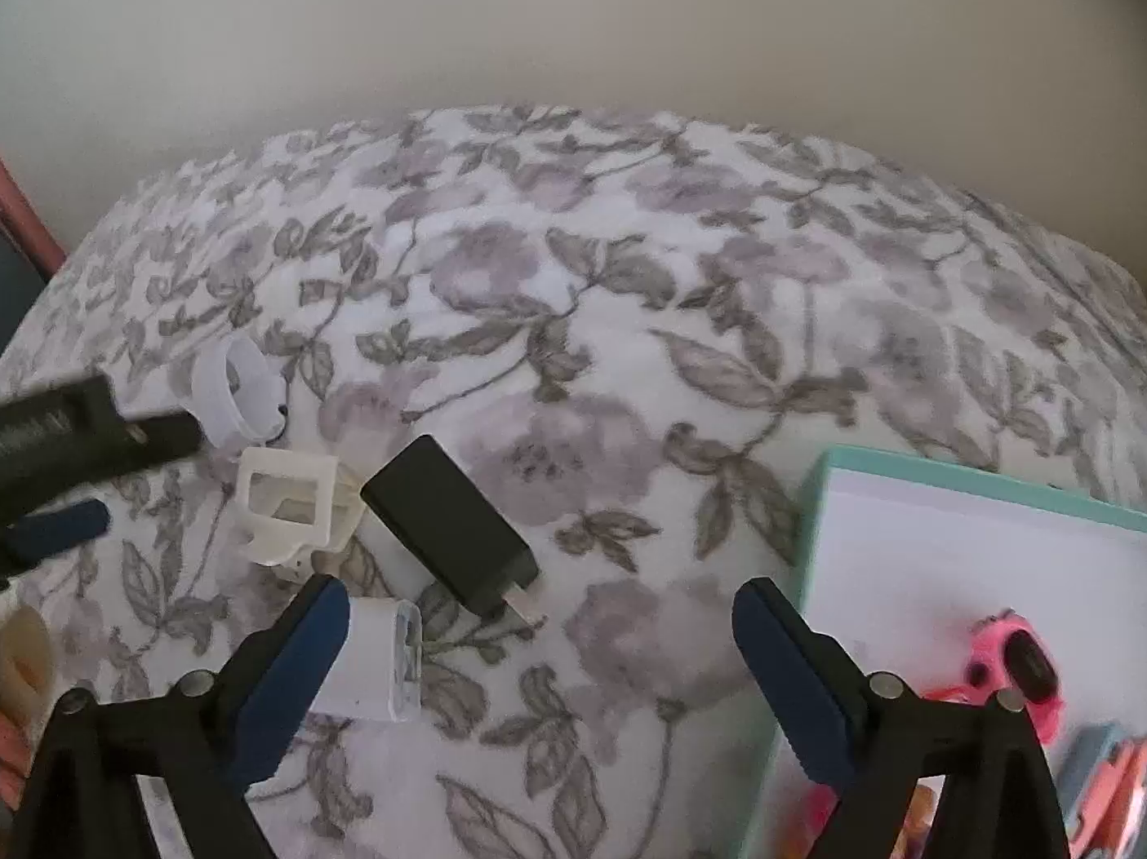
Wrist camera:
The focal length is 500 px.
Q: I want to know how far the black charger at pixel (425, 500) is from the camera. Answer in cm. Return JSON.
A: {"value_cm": 14.8}
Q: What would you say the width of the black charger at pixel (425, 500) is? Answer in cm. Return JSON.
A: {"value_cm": 2.6}
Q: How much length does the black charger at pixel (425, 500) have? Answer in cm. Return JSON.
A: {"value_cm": 7.1}
